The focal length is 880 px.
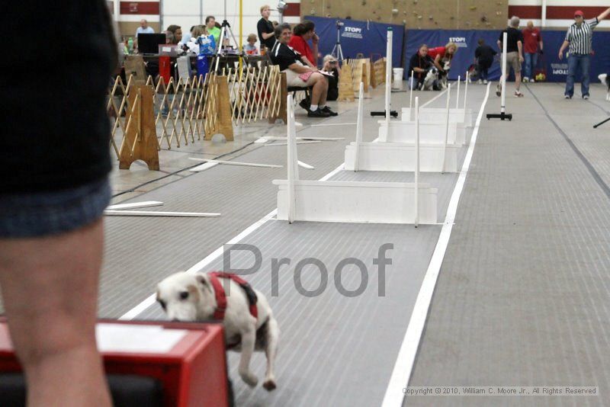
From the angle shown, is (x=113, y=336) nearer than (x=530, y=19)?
Yes

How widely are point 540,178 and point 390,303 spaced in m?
4.33

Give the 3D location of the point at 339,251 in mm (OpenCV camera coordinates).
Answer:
(197, 276, 4992)

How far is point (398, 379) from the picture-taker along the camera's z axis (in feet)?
9.80

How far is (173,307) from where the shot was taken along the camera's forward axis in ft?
8.16

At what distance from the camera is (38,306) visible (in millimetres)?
1358

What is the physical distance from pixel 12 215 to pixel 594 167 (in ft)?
26.2

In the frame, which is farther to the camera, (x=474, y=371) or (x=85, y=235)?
(x=474, y=371)

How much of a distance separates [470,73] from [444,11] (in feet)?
11.6

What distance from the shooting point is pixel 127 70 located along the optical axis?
42.5 ft

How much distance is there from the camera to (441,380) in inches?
117

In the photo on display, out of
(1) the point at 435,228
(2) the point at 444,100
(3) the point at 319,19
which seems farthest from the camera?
(3) the point at 319,19

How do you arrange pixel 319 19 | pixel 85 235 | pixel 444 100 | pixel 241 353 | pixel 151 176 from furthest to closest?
pixel 319 19
pixel 444 100
pixel 151 176
pixel 241 353
pixel 85 235

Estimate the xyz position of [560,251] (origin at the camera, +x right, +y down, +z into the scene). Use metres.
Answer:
(1.47, 0.27, 5.04)

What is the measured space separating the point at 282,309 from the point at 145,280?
834mm

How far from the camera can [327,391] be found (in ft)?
9.53

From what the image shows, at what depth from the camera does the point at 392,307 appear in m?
3.89

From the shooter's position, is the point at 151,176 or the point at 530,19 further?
the point at 530,19

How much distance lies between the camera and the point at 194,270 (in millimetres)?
4480

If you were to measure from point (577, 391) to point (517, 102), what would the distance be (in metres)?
16.4

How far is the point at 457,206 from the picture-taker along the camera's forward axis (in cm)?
642

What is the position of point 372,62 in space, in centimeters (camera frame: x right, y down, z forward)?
(214, -449, 2783)

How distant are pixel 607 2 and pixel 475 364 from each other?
102 feet
